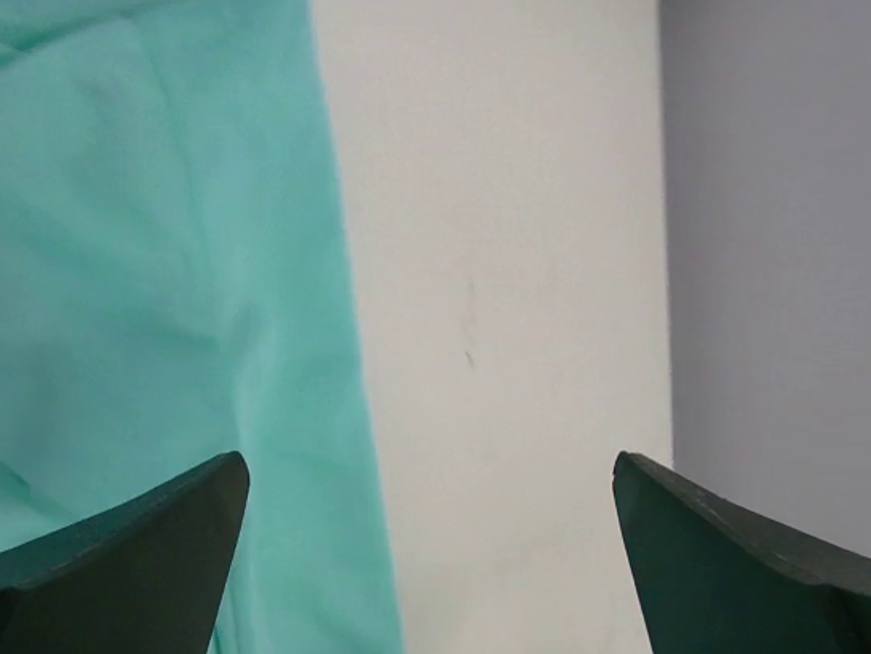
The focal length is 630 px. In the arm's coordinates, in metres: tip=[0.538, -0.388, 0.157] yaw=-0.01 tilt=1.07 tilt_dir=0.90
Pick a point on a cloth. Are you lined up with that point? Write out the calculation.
Cloth: pixel (136, 312)
Going straight down, the gripper lands at: (152, 414)
Offset right in the image ~ -0.004 m
Offset up in the image ~ 0.039 m
Image right, in the arm's axes = (cos(yaw), sin(yaw)) = (cos(-0.01), sin(-0.01)) = (1.000, -0.010)
Image up, in the arm's axes = (-sin(yaw), cos(yaw)) = (0.010, 1.000)
Move = offset right * image right + offset up * image up = -0.004 * (1.000, -0.010) + 0.039 * (0.010, 1.000) = (-0.004, 0.039) m
Goal = tip + move = (0.538, -0.388) + (-0.004, 0.039) = (0.534, -0.349) m
Length of the move = sqrt((-0.004)**2 + 0.039**2) = 0.039 m
Lined up (within 0.02 m)? 0.039 >= 0.02, so no
